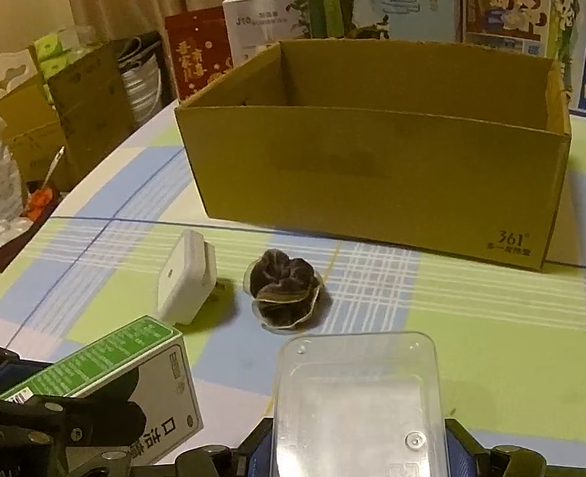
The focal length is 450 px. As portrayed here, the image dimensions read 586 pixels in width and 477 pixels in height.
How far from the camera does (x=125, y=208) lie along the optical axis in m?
0.538

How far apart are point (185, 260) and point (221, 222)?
0.138 m

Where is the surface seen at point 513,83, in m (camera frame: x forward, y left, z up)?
(0.442, -0.234, 0.181)

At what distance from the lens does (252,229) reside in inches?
17.95

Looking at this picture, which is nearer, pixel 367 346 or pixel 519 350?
pixel 367 346

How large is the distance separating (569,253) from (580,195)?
108 millimetres

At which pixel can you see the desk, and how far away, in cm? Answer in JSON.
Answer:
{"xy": [512, 361], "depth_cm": 28.1}

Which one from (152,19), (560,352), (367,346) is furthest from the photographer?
(152,19)

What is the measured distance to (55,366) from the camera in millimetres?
167

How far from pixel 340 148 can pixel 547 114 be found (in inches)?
10.53

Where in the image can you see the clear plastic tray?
(358, 434)

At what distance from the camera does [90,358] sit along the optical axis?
17.4cm

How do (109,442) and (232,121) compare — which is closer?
(109,442)

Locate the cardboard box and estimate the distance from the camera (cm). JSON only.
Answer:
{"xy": [379, 167], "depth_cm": 35.1}

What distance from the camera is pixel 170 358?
0.189 metres

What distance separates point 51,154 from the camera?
1.195 meters

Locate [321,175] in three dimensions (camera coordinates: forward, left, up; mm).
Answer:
(382, -23, 53)

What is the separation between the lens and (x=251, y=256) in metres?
0.422

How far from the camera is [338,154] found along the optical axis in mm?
359

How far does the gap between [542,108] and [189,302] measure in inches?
16.39
